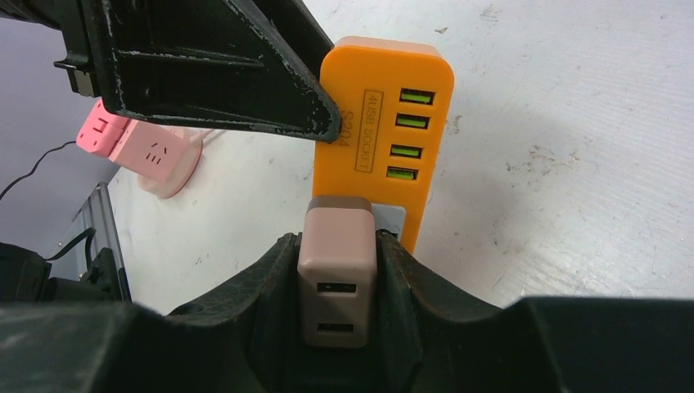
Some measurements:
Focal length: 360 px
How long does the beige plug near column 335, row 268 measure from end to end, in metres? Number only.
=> 0.055
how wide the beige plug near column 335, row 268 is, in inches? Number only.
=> 1.0
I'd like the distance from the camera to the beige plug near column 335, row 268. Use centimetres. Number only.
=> 11.2
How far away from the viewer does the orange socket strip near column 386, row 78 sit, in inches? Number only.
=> 5.0
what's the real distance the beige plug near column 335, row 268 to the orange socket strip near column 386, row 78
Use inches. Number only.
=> 2.7
